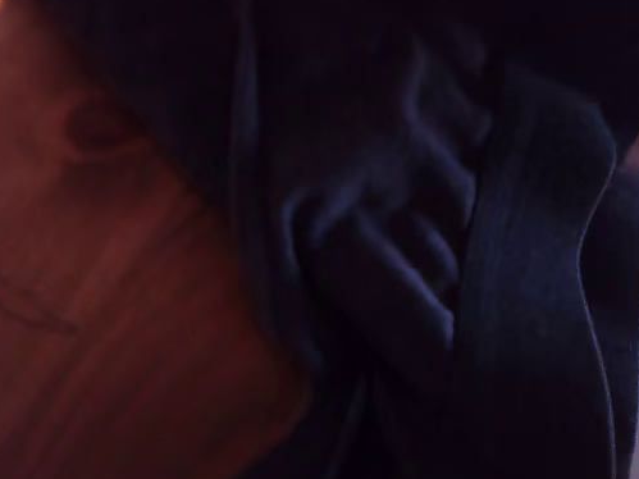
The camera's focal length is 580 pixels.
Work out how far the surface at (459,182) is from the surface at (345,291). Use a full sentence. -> The vector from the surface at (459,182) to the surface at (345,291) has a length of 3.7 cm.
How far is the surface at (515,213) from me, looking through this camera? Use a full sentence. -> Relative to the camera, the surface at (515,213) sits at a depth of 12.9 cm.
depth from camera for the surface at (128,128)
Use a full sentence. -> The surface at (128,128) has a depth from the camera of 11.7 cm.
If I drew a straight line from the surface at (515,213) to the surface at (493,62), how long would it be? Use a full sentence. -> The surface at (493,62) lies at a distance from the surface at (515,213) of about 3.7 cm.
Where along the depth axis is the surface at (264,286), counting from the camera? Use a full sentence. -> In camera coordinates, the surface at (264,286) has a depth of 11.7 cm.
